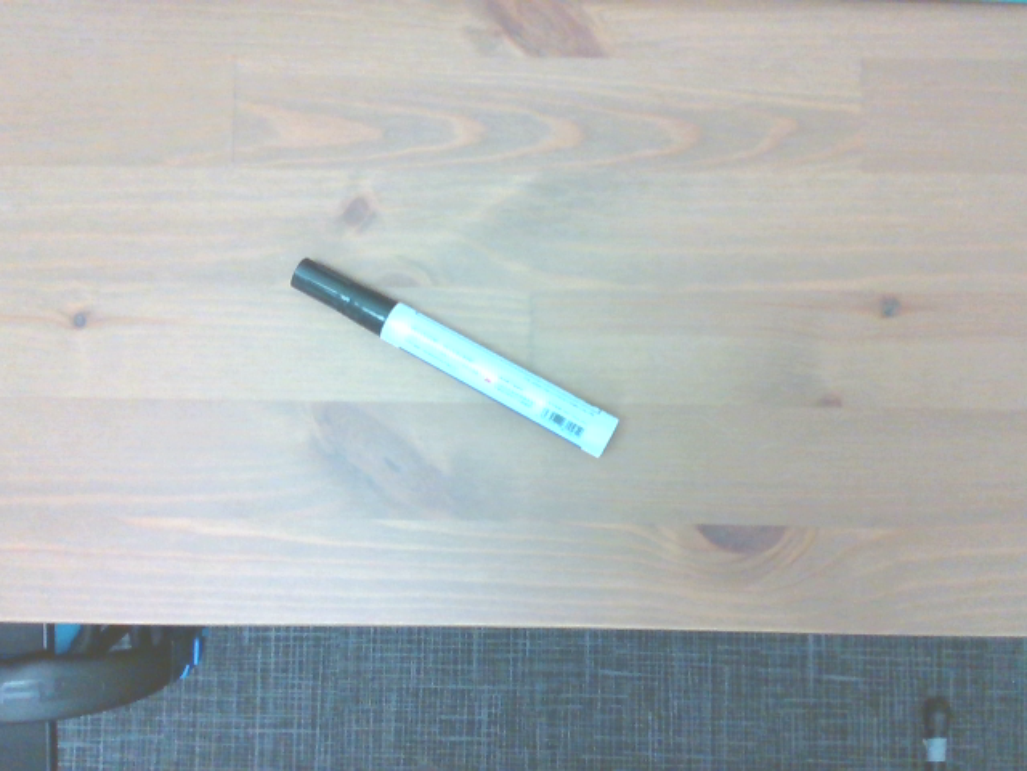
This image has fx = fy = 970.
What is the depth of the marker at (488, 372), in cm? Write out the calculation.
Physical size ≈ 13.1 cm
Edge pixels: (298, 268), (610, 439)
Size in the image = √((610 - 298)² + (439 - 268)²) = 356 px
Depth = focal length × physical size / size in the image = 970 × 13.1 / 356 = 35.7 cm
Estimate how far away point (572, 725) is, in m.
0.981
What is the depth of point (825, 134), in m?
0.373
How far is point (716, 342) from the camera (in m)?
0.368
